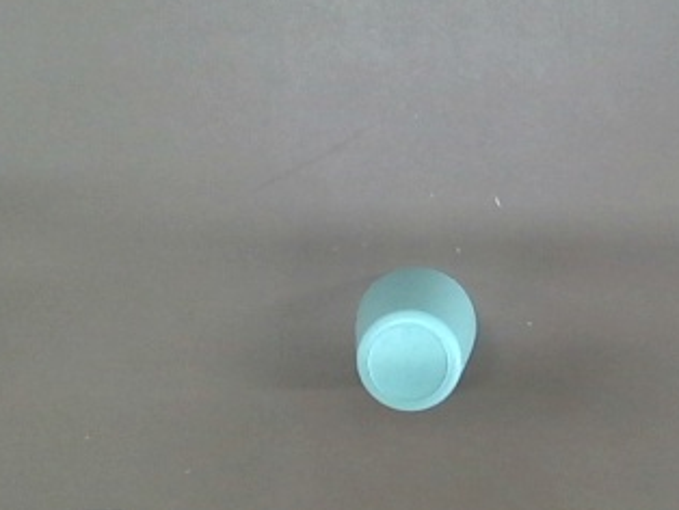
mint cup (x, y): [411, 342]
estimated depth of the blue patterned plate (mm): Not in view
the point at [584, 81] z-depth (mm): 491
